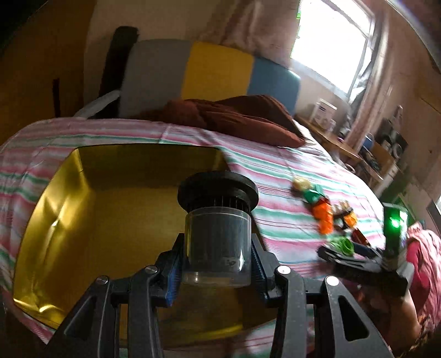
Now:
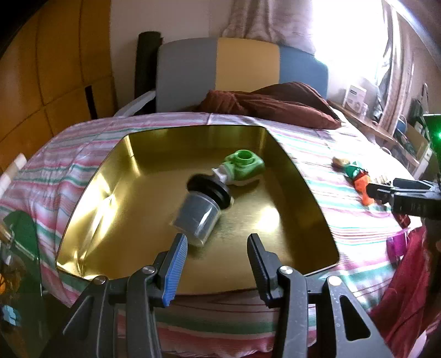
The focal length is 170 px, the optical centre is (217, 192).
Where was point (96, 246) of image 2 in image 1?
[48, 273]
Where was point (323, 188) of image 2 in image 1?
[278, 218]
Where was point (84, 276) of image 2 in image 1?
[40, 307]
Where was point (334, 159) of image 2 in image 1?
[293, 182]
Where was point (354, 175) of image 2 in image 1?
[314, 201]
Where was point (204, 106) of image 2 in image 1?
[163, 116]
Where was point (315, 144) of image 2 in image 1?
[274, 165]
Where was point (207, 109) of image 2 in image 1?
[166, 119]
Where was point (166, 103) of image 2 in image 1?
[130, 105]
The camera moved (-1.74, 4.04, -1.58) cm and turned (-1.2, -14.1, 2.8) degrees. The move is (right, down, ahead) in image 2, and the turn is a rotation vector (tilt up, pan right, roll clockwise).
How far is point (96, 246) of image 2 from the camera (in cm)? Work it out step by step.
Match in image 1: (48, 273)
Lens distortion: too large to triangulate
Depth by eye ≈ 16.9 cm
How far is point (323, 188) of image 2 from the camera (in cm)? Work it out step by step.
Match in image 1: (278, 218)
Lens distortion: too large to triangulate
Depth by eye ≈ 26.3 cm
